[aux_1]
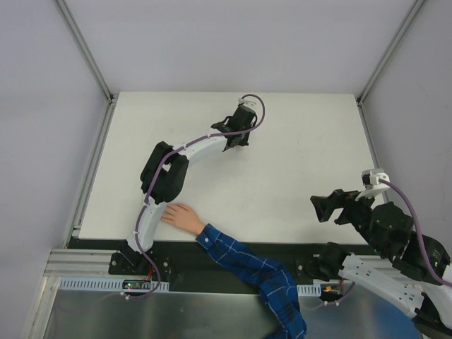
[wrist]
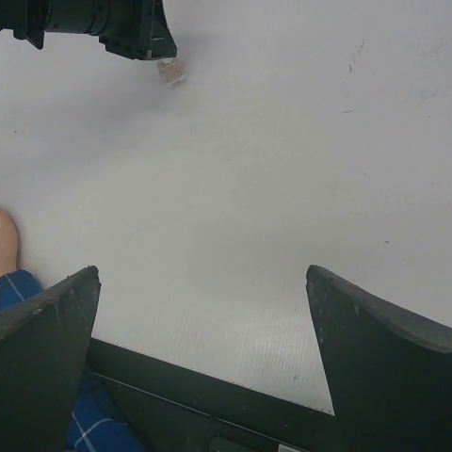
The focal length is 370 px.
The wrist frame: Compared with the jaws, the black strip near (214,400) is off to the right.
